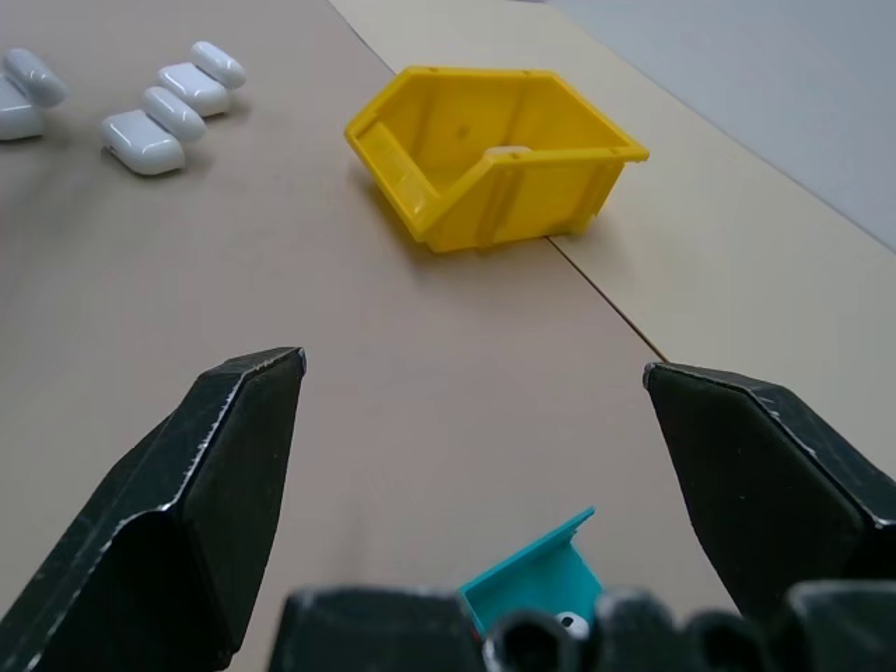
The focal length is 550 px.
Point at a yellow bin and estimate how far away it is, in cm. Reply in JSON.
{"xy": [490, 168], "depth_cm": 30.1}
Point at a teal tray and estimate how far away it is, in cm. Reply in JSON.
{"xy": [539, 580], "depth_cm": 21.3}
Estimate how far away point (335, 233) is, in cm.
33.3
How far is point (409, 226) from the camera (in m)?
0.319
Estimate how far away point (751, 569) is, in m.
0.071
